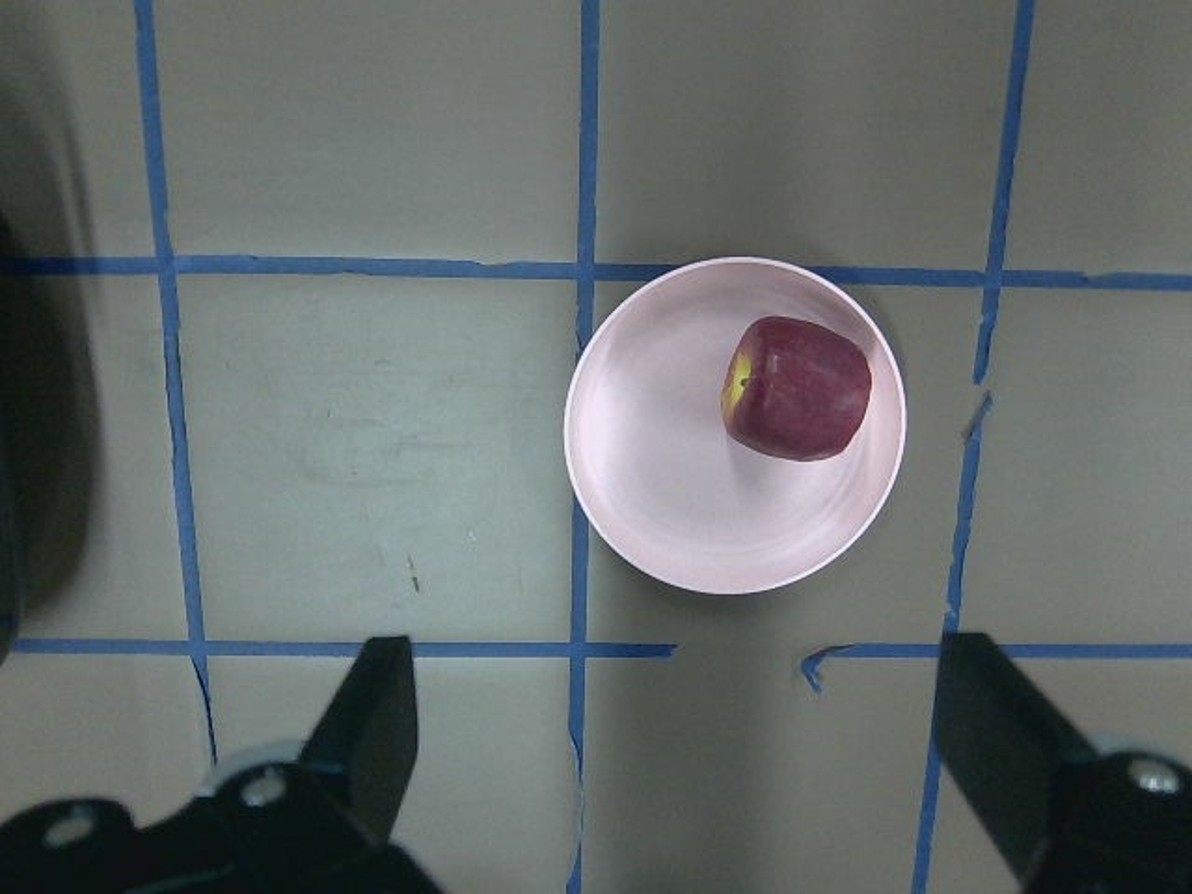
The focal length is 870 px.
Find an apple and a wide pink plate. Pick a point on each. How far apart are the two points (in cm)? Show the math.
Apple: pixel (796, 382), depth ≈ 44.0 cm
Wide pink plate: pixel (714, 516), depth ≈ 53.2 cm
Gap in the image plane ≈ 8.1 cm
Depth gap = 53.2 − 44.0 = 9.2 cm
Distance = √(gap in the image plane² + depth gap²) = √(8.1² + 9.2²) = 12.3 cm
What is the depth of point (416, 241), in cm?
49.6
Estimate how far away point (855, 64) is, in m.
0.48
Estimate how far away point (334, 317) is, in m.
0.50
